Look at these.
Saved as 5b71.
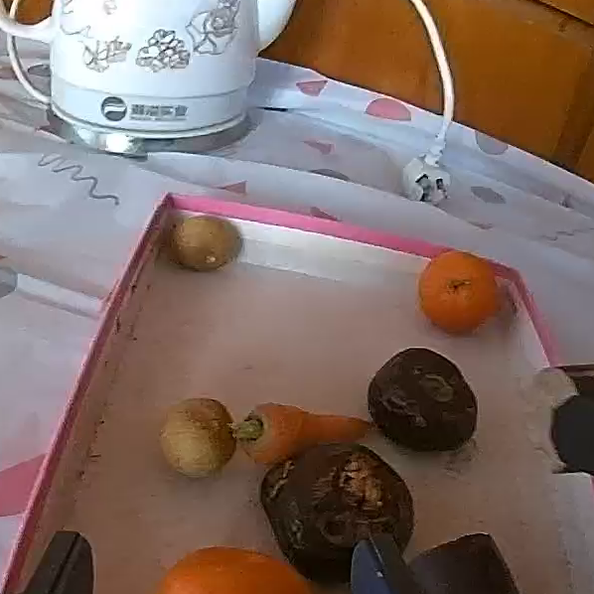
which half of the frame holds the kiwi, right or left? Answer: left
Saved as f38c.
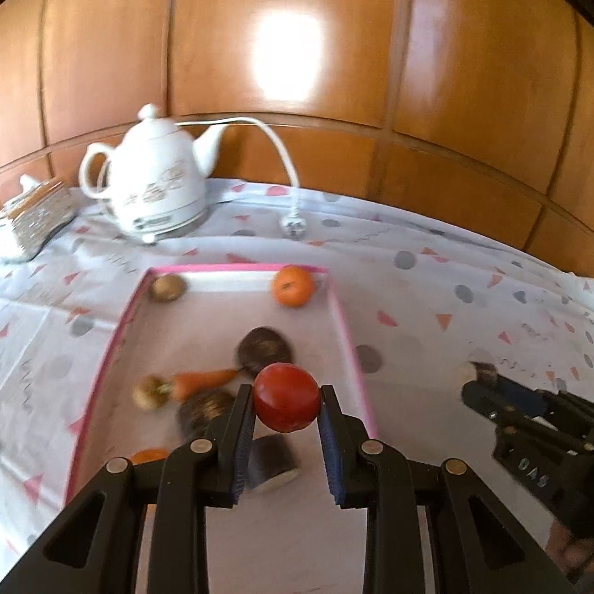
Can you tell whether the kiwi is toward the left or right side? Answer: left
